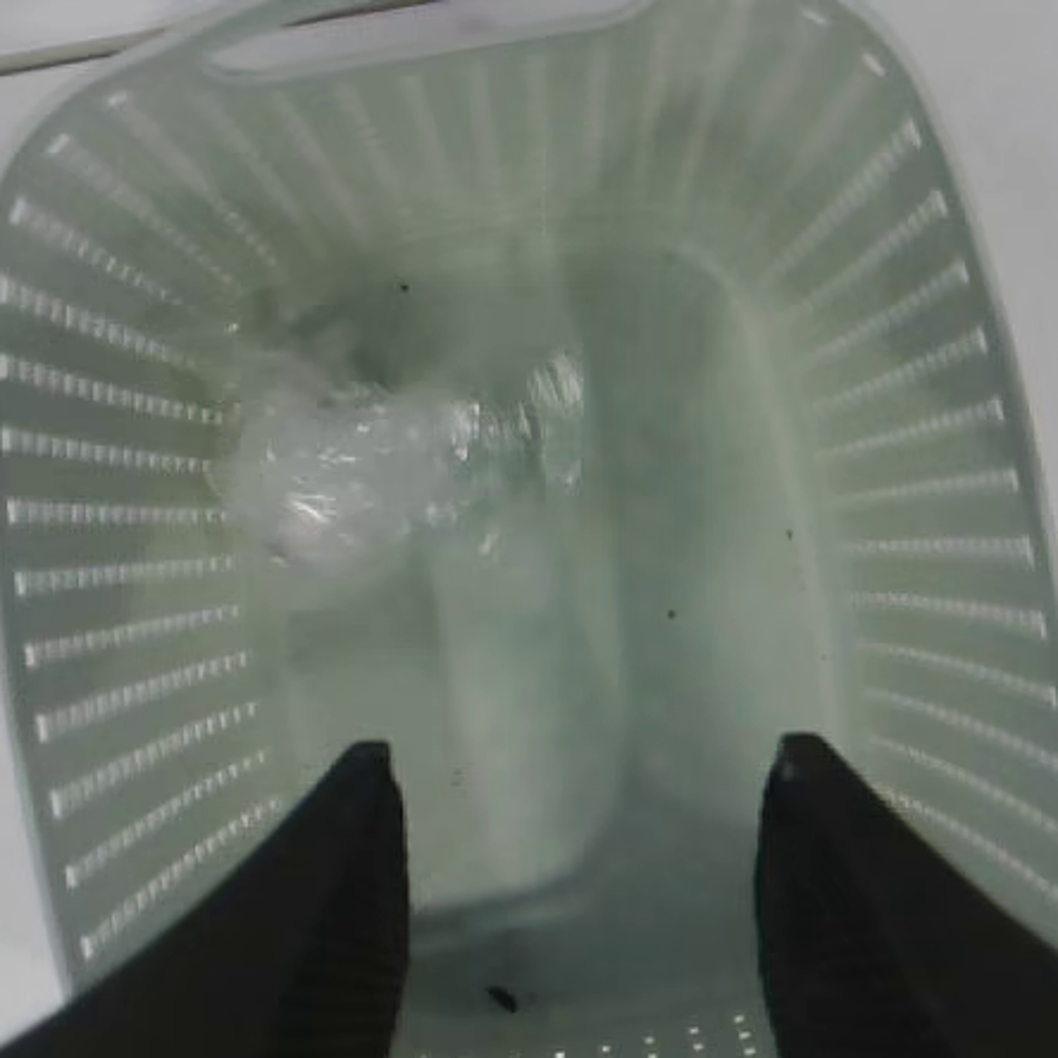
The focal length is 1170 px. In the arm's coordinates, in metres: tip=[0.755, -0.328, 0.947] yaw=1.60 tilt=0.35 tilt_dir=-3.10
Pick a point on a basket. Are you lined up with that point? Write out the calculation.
Basket: pixel (942, 453)
Where the gripper would land: (565, 593)
Offset right in the picture ≈ 0.068 m
Offset up in the picture ≈ 0.032 m
Picture right, in the arm's axes = (cos(yaw), sin(yaw)) = (cos(1.60), sin(1.60)) = (-0.029, 1.000)
Picture up, in the arm's axes = (-sin(yaw), cos(yaw)) = (-1.000, -0.029)
Move = offset right × picture right + offset up × picture up = 0.068 × (-0.029, 1.000) + 0.032 × (-1.000, -0.029) = (-0.034, 0.067) m
Goal = tip + move = (0.755, -0.328) + (-0.034, 0.067) = (0.721, -0.261) m
Distance to move = √((-0.034)² + 0.067²) = 0.075 m
Lined up (within 0.02 m)? 0.075 ≥ 0.02, so no
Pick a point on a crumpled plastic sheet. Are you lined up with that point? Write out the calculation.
Crumpled plastic sheet: pixel (382, 465)
Where the gripper would land: (565, 593)
Offset right in the picture ≈ -0.041 m
Offset up in the picture ≈ 0.029 m
Picture right, in the arm's axes = (cos(yaw), sin(yaw)) = (cos(1.60), sin(1.60)) = (-0.029, 1.000)
Picture up, in the arm's axes = (-sin(yaw), cos(yaw)) = (-1.000, -0.029)
Move = offset right × picture right + offset up × picture up = -0.041 × (-0.029, 1.000) + 0.029 × (-1.000, -0.029) = (-0.028, -0.042) m
Goal = tip + move = (0.755, -0.328) + (-0.028, -0.042) = (0.727, -0.370) m
Distance to move = √((-0.028)² + (-0.042)²) = 0.050 m
Lined up (within 0.02 m)? 0.050 ≥ 0.02, so no
